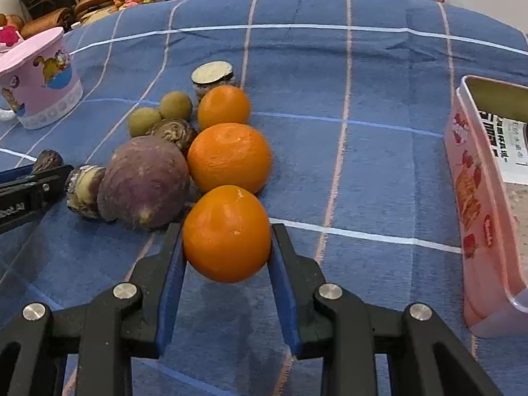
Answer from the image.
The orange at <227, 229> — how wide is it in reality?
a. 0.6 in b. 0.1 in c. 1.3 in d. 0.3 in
c
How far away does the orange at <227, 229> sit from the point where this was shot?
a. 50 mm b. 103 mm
b
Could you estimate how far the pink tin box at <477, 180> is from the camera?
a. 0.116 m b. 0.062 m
a
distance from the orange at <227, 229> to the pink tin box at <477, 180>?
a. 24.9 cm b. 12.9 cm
b
